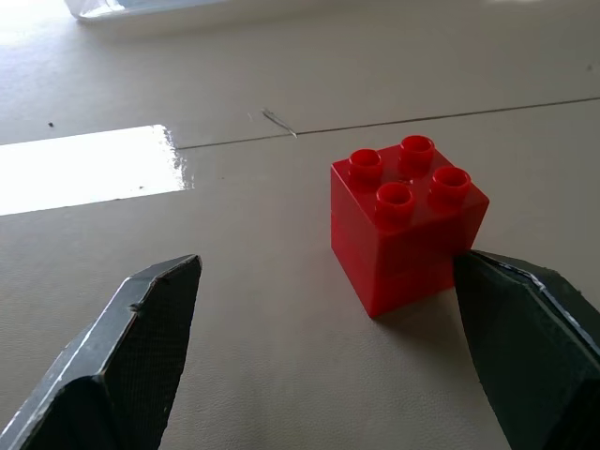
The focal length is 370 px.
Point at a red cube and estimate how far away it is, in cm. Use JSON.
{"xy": [409, 210], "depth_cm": 8.4}
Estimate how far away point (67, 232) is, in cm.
15.0
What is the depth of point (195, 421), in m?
0.096
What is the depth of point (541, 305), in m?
0.065
